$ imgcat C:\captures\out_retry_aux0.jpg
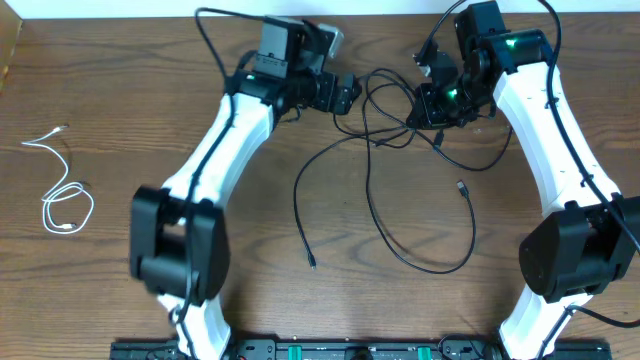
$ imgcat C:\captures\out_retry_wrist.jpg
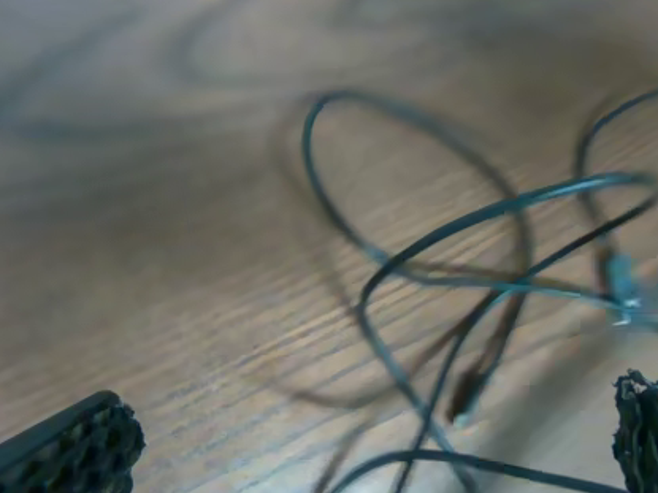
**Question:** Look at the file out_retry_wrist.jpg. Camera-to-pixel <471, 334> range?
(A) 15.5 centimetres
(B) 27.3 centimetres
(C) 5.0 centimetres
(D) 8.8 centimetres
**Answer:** B

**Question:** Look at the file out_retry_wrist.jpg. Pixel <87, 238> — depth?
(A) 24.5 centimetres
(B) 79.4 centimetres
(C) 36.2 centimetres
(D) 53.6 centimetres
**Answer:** A

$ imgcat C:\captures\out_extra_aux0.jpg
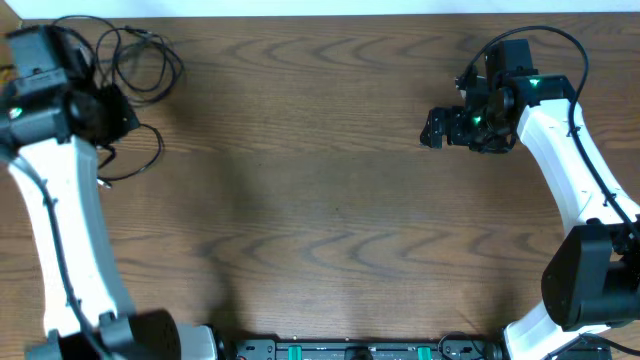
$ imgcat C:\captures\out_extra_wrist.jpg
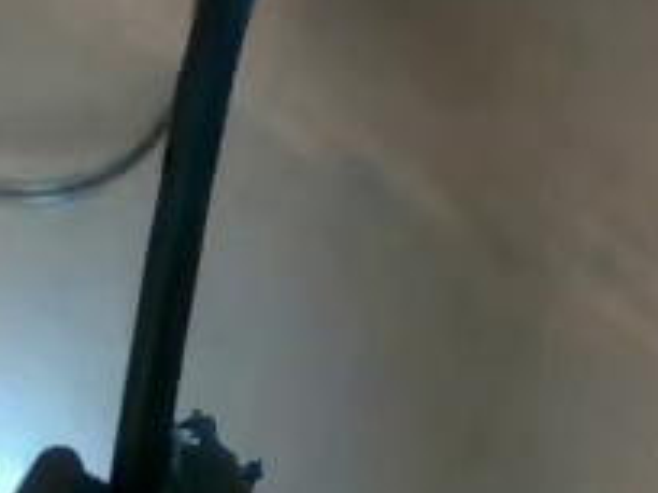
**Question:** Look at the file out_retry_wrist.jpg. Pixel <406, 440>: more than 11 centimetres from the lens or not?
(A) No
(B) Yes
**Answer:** B

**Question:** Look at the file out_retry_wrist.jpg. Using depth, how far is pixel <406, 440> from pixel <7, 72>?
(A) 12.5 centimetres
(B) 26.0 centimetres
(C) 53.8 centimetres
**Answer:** B

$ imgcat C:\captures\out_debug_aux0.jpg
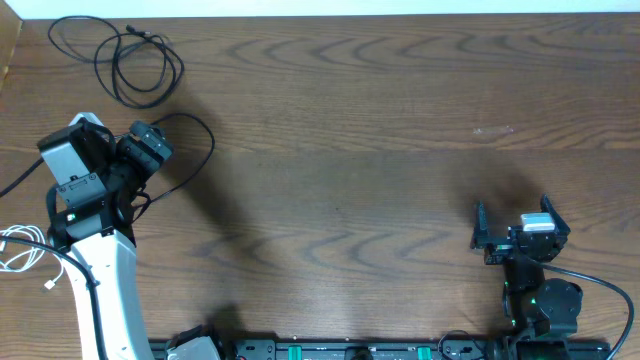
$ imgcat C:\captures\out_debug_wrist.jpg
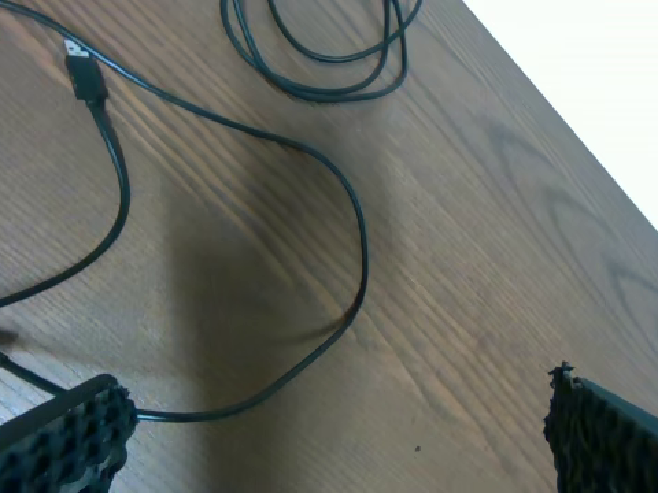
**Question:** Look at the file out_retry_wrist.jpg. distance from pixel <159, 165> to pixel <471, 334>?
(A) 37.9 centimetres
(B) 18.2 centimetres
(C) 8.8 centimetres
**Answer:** B

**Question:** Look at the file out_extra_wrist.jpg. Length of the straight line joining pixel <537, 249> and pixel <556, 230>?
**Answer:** 1.0 centimetres.

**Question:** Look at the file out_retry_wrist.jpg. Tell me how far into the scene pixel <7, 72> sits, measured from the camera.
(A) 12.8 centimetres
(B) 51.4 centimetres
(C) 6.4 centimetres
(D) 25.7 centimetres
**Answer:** D

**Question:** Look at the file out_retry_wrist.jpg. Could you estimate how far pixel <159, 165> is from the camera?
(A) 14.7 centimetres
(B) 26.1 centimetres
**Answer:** B

